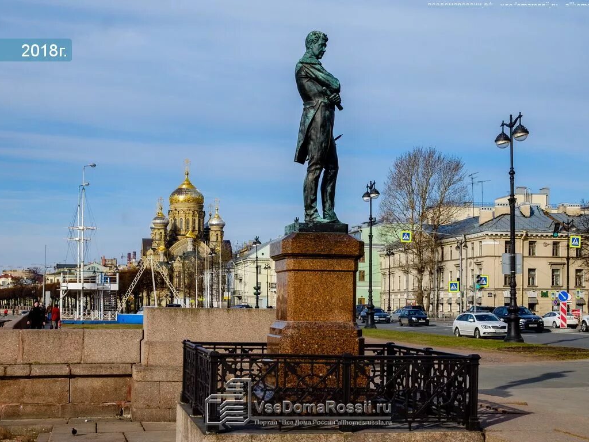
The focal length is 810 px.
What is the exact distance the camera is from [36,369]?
13.0m

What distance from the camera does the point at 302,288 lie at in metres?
8.80

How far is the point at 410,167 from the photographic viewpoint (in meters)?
64.3

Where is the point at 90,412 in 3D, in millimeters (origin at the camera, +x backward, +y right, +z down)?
(-13382, -3356, 3148)

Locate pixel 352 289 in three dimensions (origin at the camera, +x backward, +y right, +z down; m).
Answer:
(-8.92, 0.64, 0.75)

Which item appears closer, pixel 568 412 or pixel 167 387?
pixel 568 412

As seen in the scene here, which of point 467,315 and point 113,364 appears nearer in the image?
point 113,364

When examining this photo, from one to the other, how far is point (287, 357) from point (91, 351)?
6.76 m

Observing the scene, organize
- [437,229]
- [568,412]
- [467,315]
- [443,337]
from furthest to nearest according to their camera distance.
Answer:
[437,229] > [467,315] > [443,337] > [568,412]

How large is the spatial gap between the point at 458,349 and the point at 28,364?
58.9 ft

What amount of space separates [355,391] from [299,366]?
2.15 feet

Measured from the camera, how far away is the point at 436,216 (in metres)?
64.2

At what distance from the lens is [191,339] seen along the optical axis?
13.1 metres

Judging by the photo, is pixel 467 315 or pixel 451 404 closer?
pixel 451 404

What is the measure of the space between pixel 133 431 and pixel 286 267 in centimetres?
485

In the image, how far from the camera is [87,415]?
43.9 feet

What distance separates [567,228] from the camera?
65656mm

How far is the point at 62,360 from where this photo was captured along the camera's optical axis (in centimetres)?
1317

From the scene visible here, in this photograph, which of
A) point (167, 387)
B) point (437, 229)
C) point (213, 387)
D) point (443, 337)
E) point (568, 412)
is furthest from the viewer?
point (437, 229)

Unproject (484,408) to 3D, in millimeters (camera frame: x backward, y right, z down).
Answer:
(-9623, 2248, 2221)

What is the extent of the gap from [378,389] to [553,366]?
15263 mm

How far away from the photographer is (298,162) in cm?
958

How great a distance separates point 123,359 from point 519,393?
6.66 m
